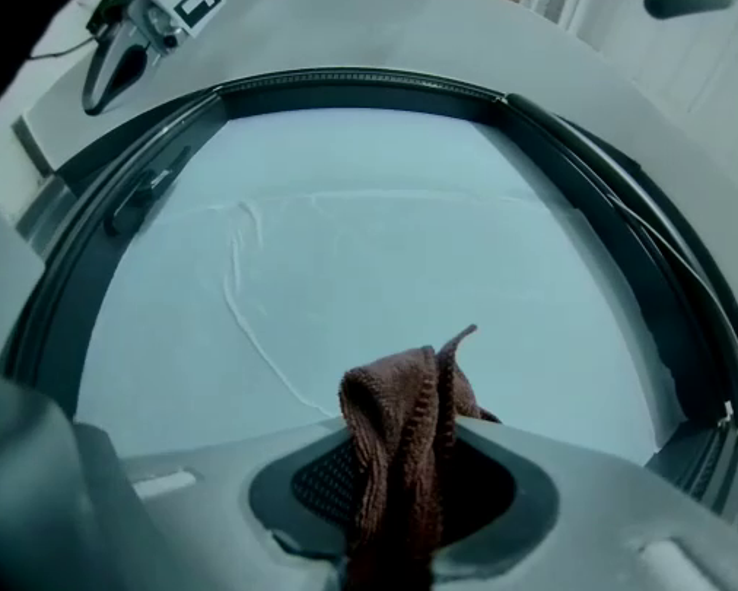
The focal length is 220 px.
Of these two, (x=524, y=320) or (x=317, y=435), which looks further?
(x=524, y=320)

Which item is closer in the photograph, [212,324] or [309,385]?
[309,385]

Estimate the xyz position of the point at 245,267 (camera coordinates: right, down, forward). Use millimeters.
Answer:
(-122, -27, 210)

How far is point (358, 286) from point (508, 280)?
0.518 feet

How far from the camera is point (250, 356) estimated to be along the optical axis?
0.546 feet

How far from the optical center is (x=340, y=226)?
239mm

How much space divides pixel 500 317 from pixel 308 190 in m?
0.273

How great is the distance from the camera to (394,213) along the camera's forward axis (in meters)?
0.253

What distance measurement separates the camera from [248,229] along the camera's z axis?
0.778ft

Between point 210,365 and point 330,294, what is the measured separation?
0.384 feet

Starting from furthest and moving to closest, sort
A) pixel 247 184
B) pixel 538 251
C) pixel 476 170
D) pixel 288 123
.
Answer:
pixel 288 123
pixel 476 170
pixel 247 184
pixel 538 251

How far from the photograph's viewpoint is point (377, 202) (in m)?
0.264

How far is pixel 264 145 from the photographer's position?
0.357m

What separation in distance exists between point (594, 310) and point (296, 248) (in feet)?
1.163

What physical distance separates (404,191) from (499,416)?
0.279 metres

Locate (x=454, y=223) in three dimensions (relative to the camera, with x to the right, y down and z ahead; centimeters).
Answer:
(10.2, -8.8, 24.9)

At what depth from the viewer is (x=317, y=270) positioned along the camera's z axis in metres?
0.208

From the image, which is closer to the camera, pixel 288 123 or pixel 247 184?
pixel 247 184

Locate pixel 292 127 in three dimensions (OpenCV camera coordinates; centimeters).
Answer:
(-17.2, -35.0, 40.3)

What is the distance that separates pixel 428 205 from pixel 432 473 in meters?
0.276

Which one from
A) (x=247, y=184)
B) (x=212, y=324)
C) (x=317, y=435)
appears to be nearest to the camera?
(x=317, y=435)

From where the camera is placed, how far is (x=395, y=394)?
8.0 cm

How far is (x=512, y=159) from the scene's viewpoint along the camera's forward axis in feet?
1.241
